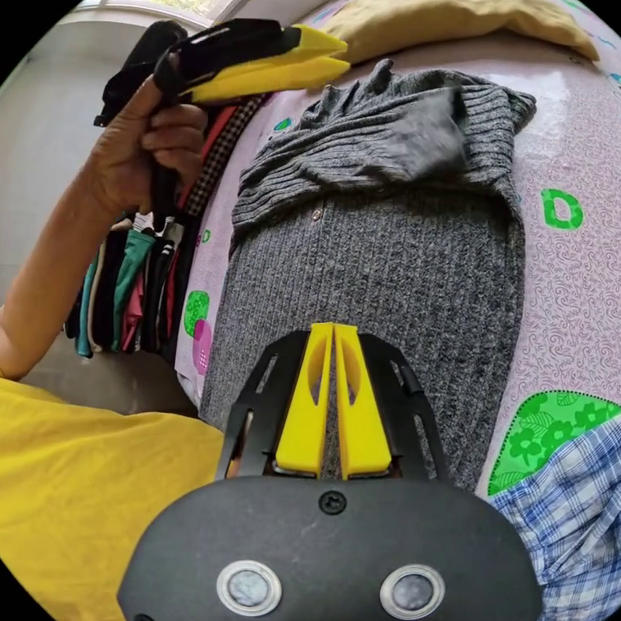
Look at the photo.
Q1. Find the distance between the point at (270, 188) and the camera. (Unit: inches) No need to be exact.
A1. 16 in

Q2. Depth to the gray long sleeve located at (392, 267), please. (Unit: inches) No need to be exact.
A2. 10 in

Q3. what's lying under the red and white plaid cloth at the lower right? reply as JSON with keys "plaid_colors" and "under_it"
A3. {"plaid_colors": "blue and white, not red and white", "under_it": "pale patterned bed sheet with green printed shapes"}

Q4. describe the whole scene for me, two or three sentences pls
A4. A gray ribbed knit garment lies partly folded on a bed with a pale patterned sheet, with a yellow-tipped black gripper in front of it. On the left, a person's hand holds up a second gripper with the same yellow jaws, above a row of clothes in assorted colors. Yellow fabric is at the lower left, a blue and white plaid cloth at the lower right, and a tan pillow-like item at the top.

